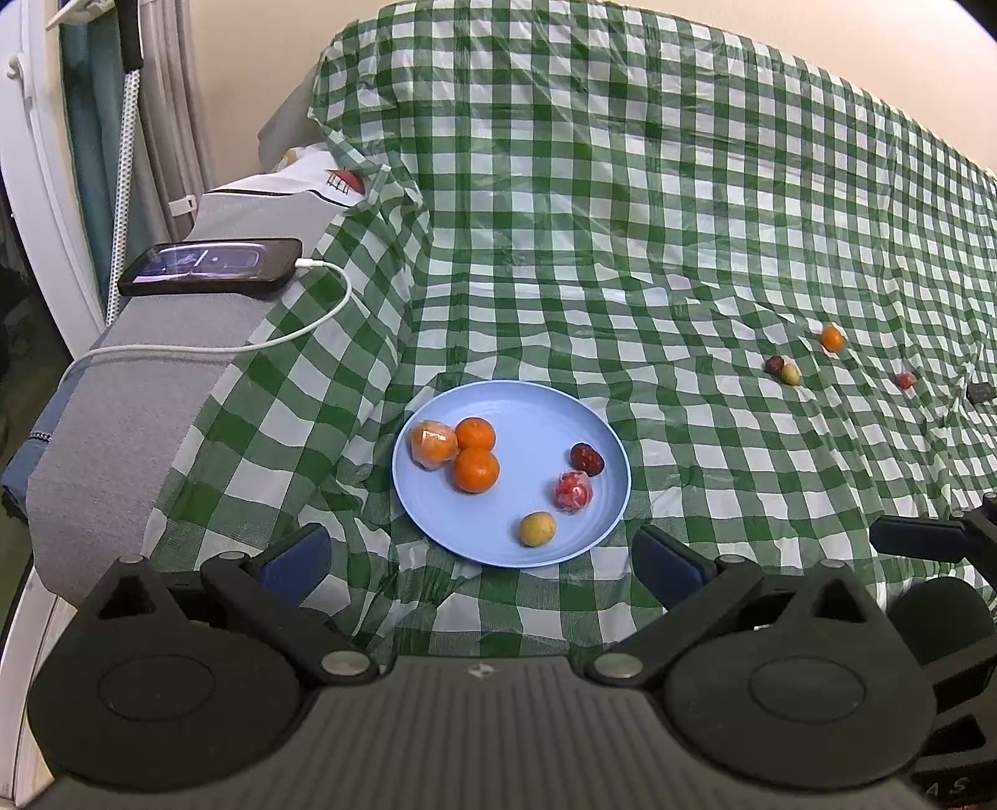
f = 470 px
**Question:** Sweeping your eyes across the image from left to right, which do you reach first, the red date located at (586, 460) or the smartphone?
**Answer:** the smartphone

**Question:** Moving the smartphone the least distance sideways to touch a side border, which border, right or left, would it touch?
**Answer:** left

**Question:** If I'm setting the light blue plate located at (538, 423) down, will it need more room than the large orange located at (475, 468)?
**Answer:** yes

